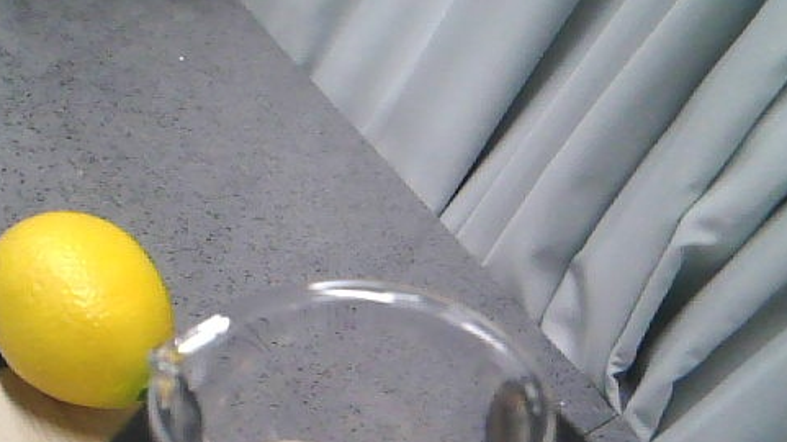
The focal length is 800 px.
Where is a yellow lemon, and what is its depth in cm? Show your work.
Position in the image: (74, 302)
Opposite edges: (31, 383), (113, 224)
Size in the image = sqrt((113 - 31)^2 + (383 - 224)^2) = 179 px
True size: about 6.5 cm
Depth = focal length * true size / size in the image = 800 * 6.5 / 179 = 29.1 cm
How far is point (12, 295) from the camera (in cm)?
28.7
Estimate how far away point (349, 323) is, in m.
0.120
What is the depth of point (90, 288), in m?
0.288
